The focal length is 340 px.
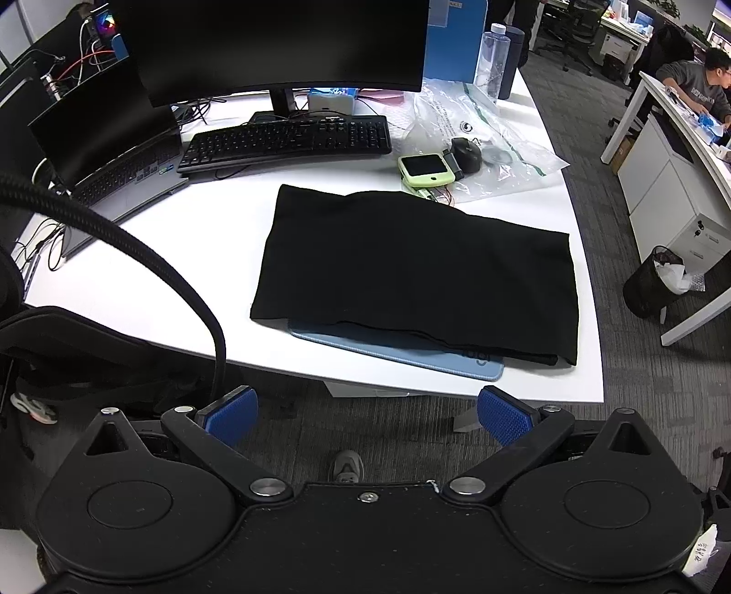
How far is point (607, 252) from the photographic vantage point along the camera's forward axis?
1484mm

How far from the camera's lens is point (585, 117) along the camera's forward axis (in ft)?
6.885

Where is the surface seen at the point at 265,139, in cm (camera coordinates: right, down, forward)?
(-21.2, -33.2, 59.7)

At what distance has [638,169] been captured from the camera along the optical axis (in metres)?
1.456

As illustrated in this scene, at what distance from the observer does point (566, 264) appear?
0.478 metres

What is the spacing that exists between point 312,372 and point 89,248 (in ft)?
1.837

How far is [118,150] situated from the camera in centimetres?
60.7

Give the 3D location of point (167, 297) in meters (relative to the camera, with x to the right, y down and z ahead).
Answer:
(-0.324, -0.015, 0.473)

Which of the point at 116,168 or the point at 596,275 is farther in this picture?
the point at 596,275

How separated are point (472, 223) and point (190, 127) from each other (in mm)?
714

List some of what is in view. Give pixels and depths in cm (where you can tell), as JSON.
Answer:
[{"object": "keyboard", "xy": [283, 140], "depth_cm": 59.6}, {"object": "mouse", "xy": [466, 153], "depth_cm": 57.6}, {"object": "plastic bag", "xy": [494, 142], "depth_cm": 62.6}, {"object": "laptop", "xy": [114, 156], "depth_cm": 61.3}, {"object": "light blue mat", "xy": [402, 354], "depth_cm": 43.3}, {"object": "white desk", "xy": [147, 278]}]

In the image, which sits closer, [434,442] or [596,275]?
[434,442]

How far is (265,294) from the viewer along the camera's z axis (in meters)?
0.454

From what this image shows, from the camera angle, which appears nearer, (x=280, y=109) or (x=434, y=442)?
(x=280, y=109)

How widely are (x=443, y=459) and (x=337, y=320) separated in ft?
2.779

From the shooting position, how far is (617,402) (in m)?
1.151

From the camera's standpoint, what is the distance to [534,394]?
1.356 feet

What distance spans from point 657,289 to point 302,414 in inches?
62.60
